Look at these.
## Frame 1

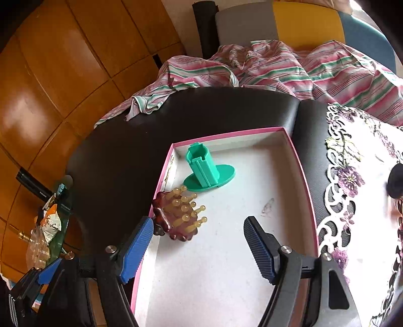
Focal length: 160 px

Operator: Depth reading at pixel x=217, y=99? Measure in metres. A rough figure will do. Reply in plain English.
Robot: It's about 0.38m away.
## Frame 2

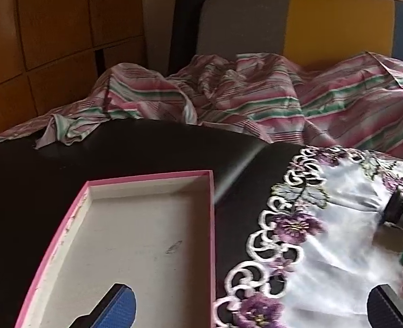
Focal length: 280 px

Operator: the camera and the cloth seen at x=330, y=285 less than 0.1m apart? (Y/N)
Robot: N.
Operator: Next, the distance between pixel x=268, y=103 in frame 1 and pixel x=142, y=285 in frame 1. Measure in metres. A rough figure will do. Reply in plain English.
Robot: It comes to 0.41m.
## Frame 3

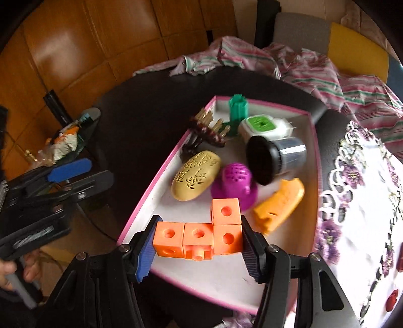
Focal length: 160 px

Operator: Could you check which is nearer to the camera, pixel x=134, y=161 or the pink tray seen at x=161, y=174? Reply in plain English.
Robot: The pink tray seen at x=161, y=174, by the look of it.
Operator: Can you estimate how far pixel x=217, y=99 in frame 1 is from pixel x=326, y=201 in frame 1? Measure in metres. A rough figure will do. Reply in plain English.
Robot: About 0.35m.
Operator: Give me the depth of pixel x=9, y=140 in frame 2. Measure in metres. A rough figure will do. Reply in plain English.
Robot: Approximately 0.76m.
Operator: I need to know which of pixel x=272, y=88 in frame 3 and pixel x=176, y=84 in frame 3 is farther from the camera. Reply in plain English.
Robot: Looks like pixel x=176, y=84 in frame 3.
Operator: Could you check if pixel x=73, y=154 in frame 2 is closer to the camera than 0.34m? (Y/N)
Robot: N.
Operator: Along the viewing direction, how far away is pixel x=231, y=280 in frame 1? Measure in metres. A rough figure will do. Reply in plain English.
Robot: I'd say 0.14m.
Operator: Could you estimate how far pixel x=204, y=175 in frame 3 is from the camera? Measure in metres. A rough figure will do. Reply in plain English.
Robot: Around 0.18m.
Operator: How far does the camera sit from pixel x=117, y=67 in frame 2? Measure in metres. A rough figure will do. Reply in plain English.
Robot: 0.85m.
